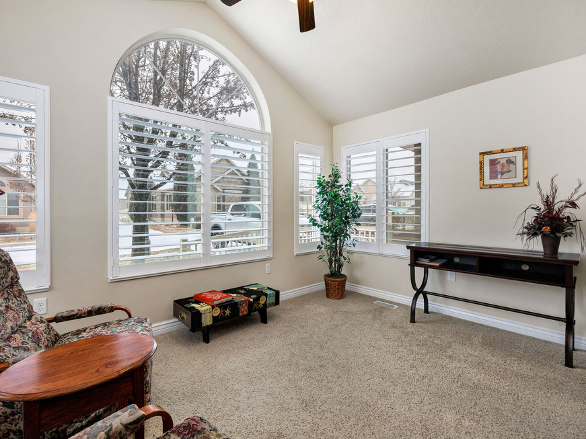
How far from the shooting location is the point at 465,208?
3328 mm

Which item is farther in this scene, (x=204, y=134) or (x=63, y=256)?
(x=204, y=134)

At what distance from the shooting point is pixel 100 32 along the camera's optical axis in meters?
2.43

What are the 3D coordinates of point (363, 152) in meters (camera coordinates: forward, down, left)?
(4.23, -0.95, -0.99)

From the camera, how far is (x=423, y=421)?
5.67 ft

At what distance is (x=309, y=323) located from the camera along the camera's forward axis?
10.3 ft

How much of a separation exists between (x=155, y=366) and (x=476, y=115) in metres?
3.92

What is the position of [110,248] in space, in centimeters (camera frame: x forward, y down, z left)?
(250, 26, 162)

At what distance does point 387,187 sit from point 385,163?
1.07 ft

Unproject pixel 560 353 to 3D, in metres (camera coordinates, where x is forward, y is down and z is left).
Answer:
(2.59, 1.12, -2.22)

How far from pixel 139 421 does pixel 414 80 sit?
3773mm

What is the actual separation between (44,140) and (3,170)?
347mm

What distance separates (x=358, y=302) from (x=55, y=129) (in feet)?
12.0

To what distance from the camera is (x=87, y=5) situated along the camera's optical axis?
7.73 feet

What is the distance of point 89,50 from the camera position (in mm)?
2370

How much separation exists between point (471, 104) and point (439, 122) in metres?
0.34

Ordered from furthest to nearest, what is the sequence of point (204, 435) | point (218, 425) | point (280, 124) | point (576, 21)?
point (280, 124), point (576, 21), point (218, 425), point (204, 435)

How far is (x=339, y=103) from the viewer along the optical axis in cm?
405

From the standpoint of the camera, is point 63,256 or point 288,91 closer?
point 63,256

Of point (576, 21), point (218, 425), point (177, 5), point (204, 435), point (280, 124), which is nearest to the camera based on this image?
point (204, 435)

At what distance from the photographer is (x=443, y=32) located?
9.07ft

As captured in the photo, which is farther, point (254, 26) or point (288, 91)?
point (288, 91)

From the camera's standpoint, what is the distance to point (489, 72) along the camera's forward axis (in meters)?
3.03
